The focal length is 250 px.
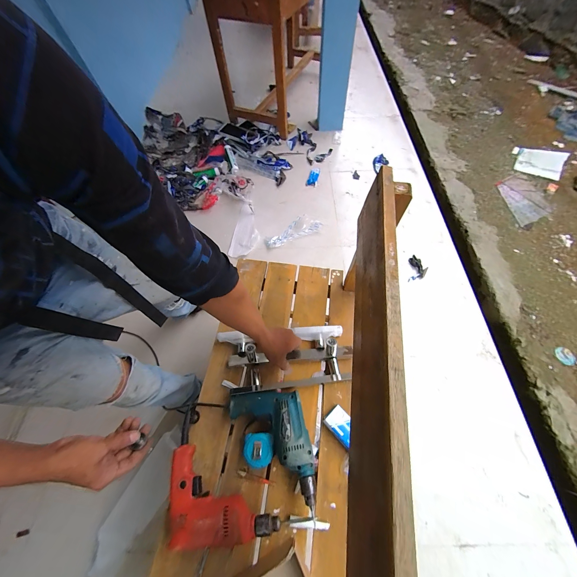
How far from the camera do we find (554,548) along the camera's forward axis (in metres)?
0.782

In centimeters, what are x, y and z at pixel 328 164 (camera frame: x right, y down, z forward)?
(26.1, -82.1, 163.8)

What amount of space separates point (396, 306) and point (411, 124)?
2219 millimetres

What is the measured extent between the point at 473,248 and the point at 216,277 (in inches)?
63.84

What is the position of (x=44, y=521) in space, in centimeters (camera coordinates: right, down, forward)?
(-86.6, 82.8, 88.2)

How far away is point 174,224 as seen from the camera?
0.274m

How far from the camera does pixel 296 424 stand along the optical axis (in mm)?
550

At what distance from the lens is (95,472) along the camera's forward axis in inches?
15.06

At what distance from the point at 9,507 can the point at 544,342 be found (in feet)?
7.666

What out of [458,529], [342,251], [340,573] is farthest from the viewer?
[342,251]

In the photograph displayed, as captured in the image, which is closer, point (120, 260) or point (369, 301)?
point (369, 301)

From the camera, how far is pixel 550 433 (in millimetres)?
1035

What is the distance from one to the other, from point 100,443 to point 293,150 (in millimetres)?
1824

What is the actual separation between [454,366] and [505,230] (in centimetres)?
103.1

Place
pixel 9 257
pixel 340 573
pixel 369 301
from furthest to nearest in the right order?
pixel 340 573 → pixel 369 301 → pixel 9 257

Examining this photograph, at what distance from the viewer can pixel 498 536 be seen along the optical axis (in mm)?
798

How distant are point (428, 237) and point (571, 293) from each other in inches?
30.71

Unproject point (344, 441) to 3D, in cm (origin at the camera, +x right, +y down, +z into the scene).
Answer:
(12.5, 34.3, 55.7)

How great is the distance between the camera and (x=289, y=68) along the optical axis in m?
2.167

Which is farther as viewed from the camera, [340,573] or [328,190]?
[328,190]

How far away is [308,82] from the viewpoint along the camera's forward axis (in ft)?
6.460

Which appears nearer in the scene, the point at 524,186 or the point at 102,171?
the point at 102,171

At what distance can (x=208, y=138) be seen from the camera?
1.717 metres
